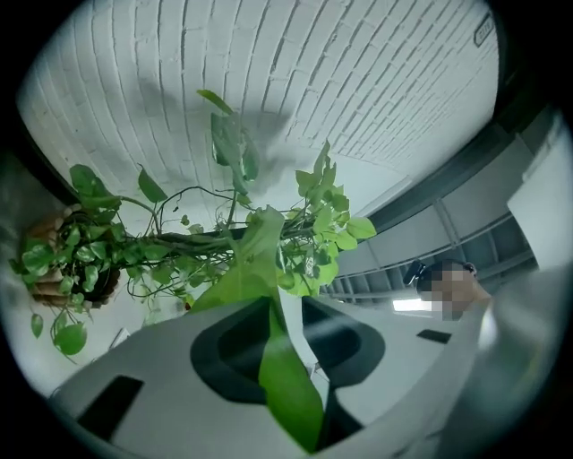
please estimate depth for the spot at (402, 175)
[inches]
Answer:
44.5 inches.
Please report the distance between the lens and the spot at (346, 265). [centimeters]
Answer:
283.3 centimeters.
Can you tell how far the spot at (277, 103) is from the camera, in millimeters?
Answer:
377 millimeters.
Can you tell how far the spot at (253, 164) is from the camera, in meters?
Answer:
0.326 meters.
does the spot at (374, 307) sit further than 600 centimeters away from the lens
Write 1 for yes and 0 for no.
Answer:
0
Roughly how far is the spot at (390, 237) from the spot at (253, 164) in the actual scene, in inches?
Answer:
90.9 inches.
